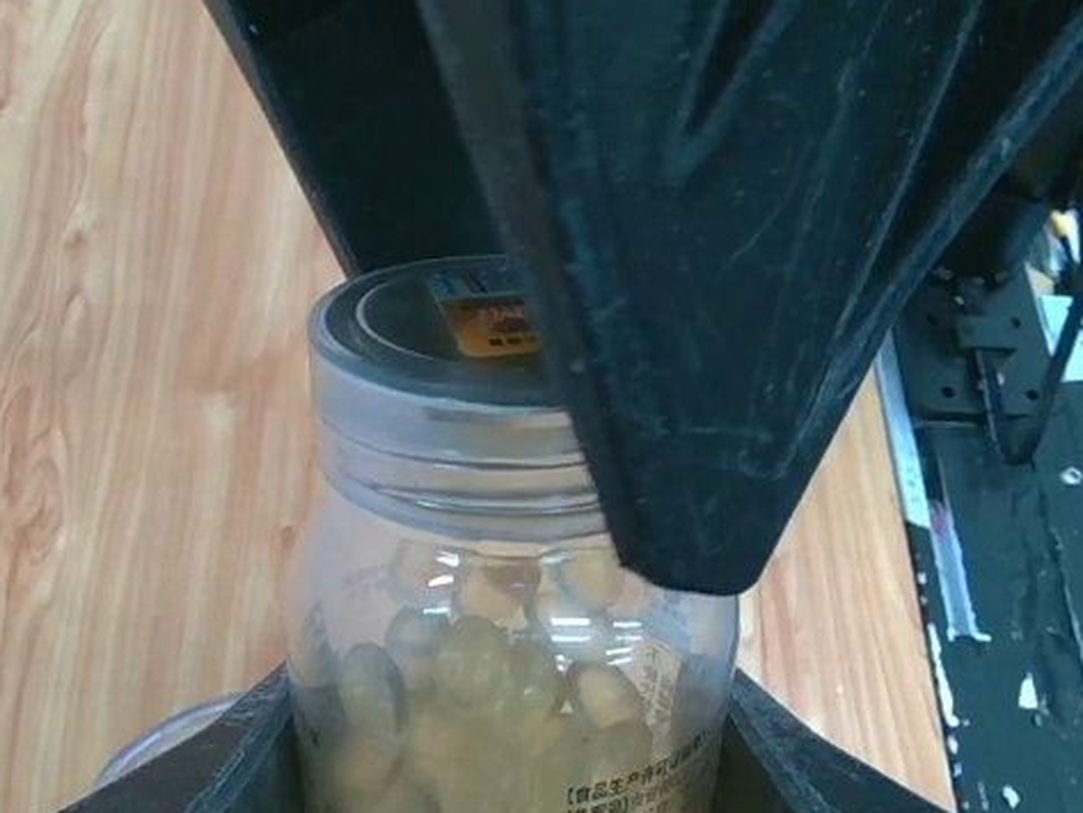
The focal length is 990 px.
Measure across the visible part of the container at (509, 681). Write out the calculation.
True span: about 4.8 cm
Edges: (291, 674), (731, 674)
Apparent span = 731 - 291 = 440 px
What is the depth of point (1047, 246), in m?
0.500
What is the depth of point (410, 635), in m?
0.096
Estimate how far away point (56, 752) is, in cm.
36.1
